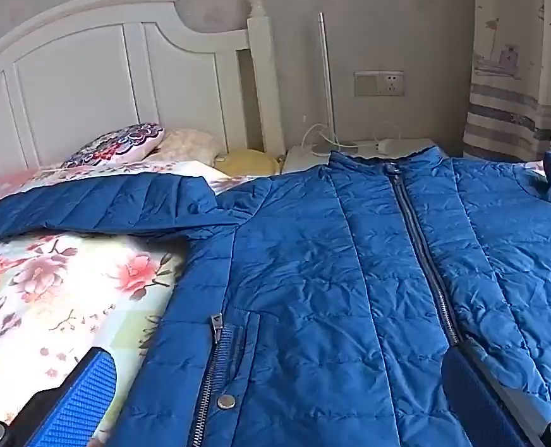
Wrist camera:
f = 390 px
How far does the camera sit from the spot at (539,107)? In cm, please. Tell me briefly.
The spot at (539,107) has a depth from the camera of 74.2 centimetres.

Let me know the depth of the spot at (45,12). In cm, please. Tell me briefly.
From the viewpoint of this photo, the spot at (45,12) is 113.3 centimetres away.

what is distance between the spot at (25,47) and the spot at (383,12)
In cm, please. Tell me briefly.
The estimated distance from the spot at (383,12) to the spot at (25,47) is 134.7 centimetres.

